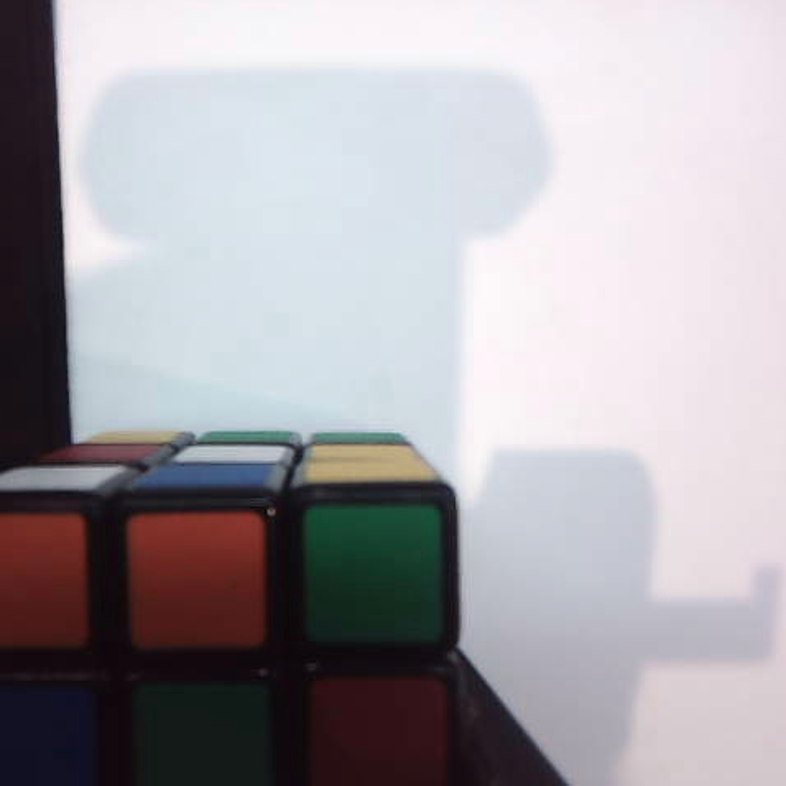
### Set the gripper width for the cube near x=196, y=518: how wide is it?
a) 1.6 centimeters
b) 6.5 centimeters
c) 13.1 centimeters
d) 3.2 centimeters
a)

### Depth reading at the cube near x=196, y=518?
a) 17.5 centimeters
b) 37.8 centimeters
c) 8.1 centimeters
c)

